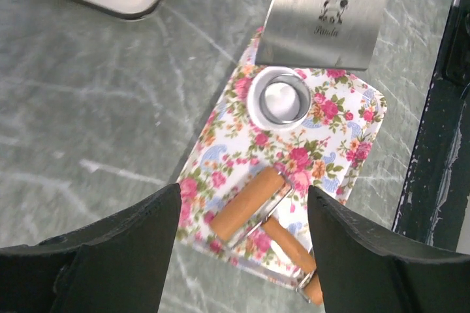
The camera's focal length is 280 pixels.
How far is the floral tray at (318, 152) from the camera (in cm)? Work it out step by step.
True span ≈ 21.4 cm
Edge pixels: (203, 128), (347, 196)
Span in pixels = √((347 - 203)² + (196 - 128)²) = 159 px
Depth = focal length × true span / span in pixels = 280 × 21.4 / 159 = 37.7 cm
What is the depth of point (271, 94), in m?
0.365
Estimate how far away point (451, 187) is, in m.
0.434
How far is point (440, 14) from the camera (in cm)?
43.5
